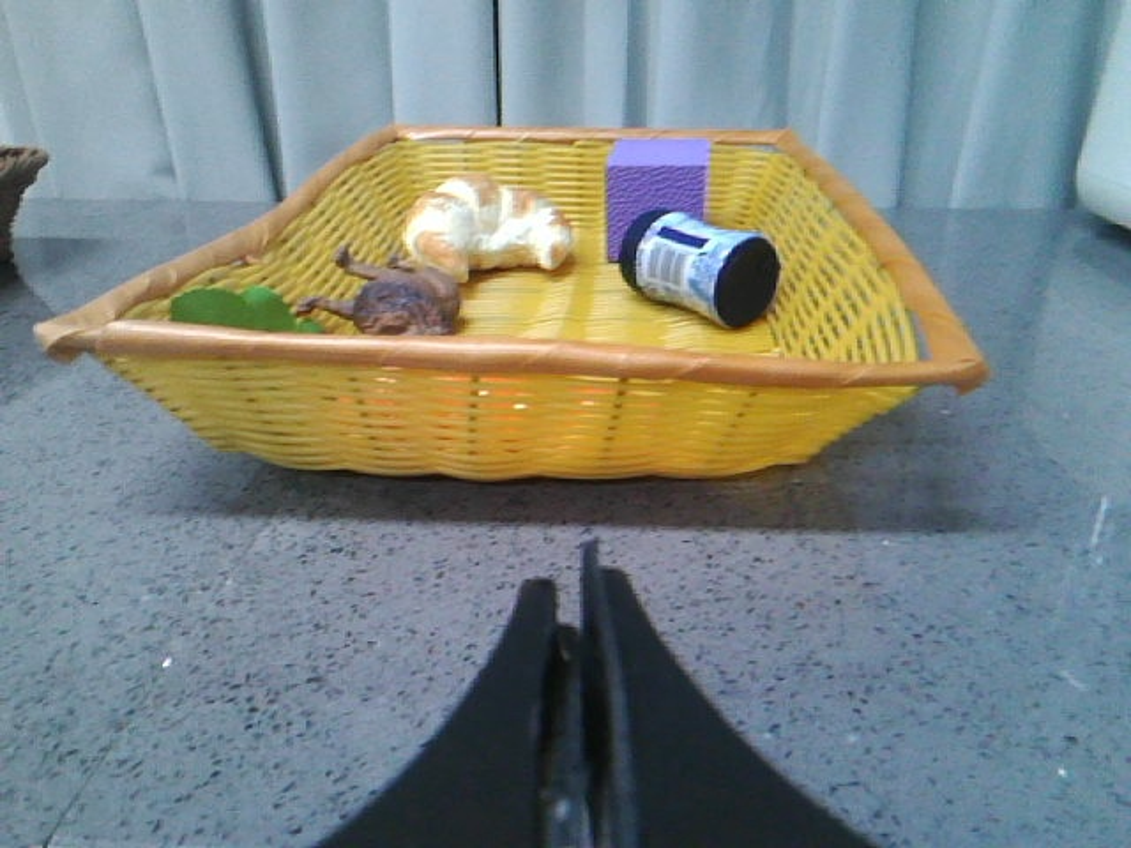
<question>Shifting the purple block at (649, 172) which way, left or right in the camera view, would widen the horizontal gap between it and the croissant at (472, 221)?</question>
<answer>right</answer>
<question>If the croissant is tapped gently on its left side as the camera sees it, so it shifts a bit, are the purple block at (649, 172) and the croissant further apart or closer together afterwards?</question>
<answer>closer together</answer>
